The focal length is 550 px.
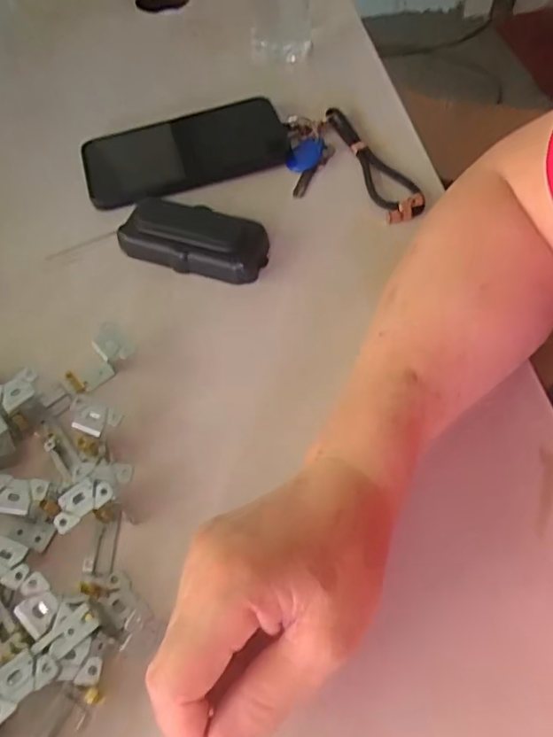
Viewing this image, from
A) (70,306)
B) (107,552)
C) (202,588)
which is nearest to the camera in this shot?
(202,588)

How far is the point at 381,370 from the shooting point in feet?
0.956

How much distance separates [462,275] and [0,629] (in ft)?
1.006

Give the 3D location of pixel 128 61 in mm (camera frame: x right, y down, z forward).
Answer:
(-158, -327, 585)

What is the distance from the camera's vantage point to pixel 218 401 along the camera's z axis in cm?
34.6

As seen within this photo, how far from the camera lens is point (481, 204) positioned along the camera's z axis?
0.324 metres

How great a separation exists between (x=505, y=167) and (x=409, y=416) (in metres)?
0.166

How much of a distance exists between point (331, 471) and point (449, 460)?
3.35 inches

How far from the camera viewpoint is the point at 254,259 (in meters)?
0.386

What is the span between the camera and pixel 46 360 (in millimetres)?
367

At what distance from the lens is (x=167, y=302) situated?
1.274ft

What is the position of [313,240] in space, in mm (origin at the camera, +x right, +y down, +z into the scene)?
(27, -94, 406)

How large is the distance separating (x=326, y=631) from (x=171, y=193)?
34.2 cm

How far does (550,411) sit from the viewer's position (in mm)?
335

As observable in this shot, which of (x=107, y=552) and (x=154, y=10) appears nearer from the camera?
(x=107, y=552)

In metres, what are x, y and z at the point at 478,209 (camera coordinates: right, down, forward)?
(0.119, -0.094, 0.324)

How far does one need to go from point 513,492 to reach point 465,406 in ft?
0.177

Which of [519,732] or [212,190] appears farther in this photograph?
[212,190]

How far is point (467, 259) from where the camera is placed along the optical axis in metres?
0.312

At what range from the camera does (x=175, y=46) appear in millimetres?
574

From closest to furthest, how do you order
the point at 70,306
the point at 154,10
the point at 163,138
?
the point at 70,306 < the point at 163,138 < the point at 154,10

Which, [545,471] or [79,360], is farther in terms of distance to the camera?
[79,360]

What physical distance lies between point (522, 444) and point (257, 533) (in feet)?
0.582
